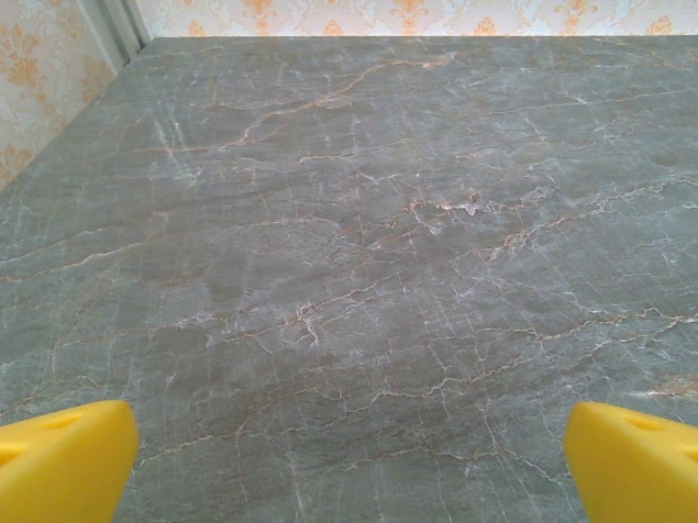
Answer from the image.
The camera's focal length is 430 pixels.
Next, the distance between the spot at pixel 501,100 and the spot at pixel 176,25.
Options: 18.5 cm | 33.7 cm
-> 33.7 cm
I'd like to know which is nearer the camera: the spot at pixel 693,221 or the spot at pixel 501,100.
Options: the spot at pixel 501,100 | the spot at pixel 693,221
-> the spot at pixel 693,221
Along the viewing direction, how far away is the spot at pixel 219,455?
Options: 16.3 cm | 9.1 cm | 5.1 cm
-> 16.3 cm
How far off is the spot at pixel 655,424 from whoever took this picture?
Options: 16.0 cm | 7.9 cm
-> 7.9 cm
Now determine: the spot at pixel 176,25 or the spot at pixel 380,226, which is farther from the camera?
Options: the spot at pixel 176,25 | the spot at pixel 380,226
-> the spot at pixel 176,25
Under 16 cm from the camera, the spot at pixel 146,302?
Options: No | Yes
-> No
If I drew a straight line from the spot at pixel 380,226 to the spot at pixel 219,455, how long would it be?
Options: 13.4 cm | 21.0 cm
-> 13.4 cm
